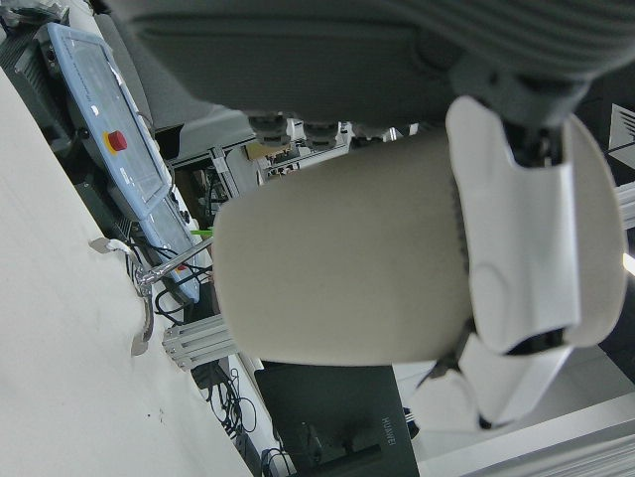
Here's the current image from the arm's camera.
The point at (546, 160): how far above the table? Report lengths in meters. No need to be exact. 0.32
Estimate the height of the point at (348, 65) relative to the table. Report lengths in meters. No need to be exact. 0.30
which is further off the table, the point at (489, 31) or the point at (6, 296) point at (489, 31)
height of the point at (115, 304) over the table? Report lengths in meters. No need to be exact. 0.00
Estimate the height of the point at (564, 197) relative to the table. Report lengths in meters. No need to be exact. 0.32
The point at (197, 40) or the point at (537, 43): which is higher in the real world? point at (537, 43)
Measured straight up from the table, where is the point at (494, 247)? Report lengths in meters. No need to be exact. 0.31
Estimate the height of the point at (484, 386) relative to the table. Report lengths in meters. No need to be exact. 0.31
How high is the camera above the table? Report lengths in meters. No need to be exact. 0.29
